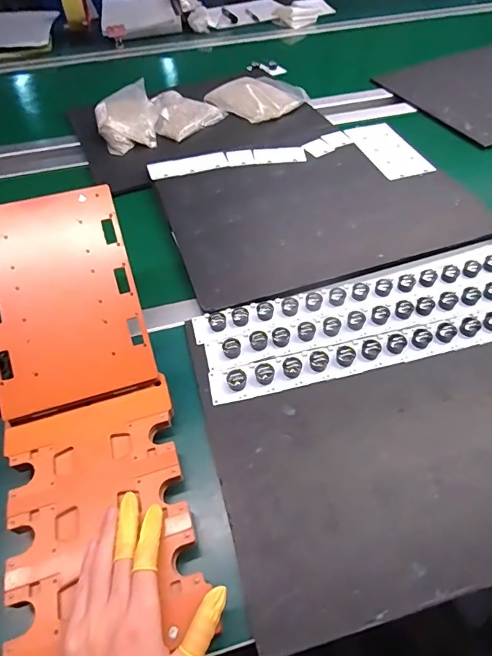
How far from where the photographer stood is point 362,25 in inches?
47.90

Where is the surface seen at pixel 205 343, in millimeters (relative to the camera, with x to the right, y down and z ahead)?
(-52, 20, 519)

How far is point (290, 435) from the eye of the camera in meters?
0.44

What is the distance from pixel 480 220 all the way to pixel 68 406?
25.16 inches

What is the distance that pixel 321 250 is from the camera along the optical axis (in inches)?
24.17

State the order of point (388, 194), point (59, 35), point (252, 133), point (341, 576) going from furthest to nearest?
point (59, 35) > point (252, 133) > point (388, 194) > point (341, 576)

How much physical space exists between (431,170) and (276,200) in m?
0.29

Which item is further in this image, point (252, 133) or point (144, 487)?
point (252, 133)

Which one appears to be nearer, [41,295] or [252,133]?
[41,295]

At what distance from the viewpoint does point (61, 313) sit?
1.462 ft

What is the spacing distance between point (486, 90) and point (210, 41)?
78.0 cm

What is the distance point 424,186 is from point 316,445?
0.50 metres

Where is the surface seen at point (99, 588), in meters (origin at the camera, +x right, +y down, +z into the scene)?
(-0.116, 0.206, 0.326)

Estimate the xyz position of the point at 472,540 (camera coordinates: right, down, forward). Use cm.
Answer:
(20.9, 19.7, 38.0)

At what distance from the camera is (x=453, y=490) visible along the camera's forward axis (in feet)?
1.33

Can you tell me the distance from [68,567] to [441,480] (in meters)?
0.35

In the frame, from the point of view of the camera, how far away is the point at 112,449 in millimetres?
415

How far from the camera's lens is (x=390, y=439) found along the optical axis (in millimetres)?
432

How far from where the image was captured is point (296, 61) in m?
1.28

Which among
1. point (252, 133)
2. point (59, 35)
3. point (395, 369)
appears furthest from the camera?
point (59, 35)

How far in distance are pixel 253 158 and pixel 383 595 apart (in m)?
0.68

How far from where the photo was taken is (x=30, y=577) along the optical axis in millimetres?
349

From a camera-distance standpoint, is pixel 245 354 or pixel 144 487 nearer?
pixel 144 487
